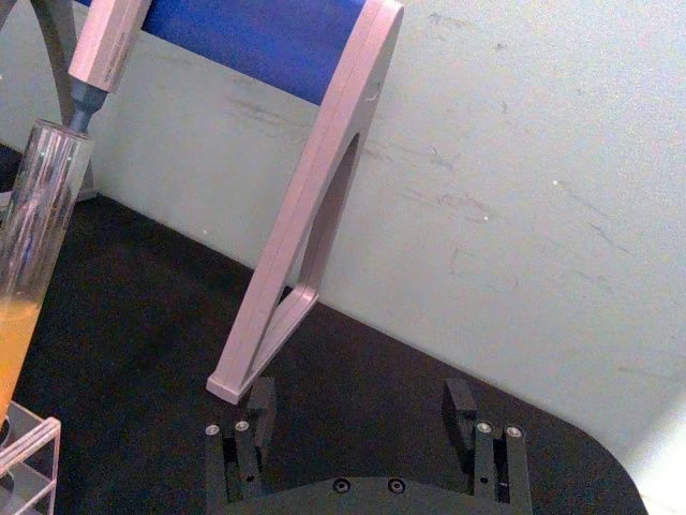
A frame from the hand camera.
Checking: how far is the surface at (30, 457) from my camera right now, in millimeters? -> 196
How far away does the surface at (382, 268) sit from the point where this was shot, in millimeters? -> 421
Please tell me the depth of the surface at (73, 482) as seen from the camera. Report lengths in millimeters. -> 217
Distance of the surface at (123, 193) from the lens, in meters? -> 0.476
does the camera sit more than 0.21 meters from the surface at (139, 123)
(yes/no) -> yes
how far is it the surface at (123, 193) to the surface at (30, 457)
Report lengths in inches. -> 13.4
